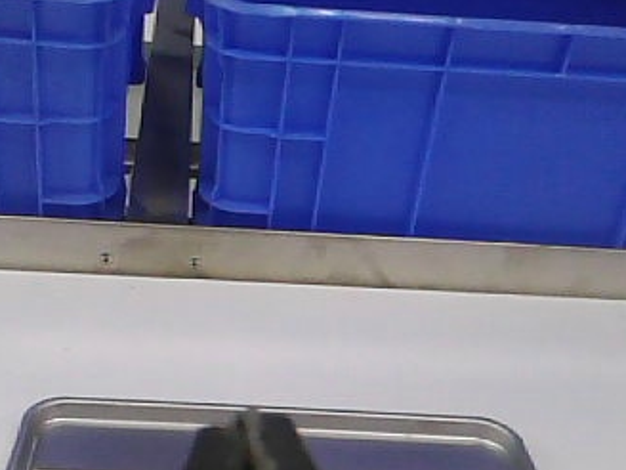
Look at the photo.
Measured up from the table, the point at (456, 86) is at 137mm.
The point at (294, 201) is 53mm above the table.
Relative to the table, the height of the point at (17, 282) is 0mm.
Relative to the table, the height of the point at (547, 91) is 138mm.
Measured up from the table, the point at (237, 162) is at 77mm.
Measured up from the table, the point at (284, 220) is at 39mm.
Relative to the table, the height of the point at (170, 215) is 36mm.
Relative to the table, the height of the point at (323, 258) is 18mm.
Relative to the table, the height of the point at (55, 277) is 0mm.
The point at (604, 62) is 158mm above the table.
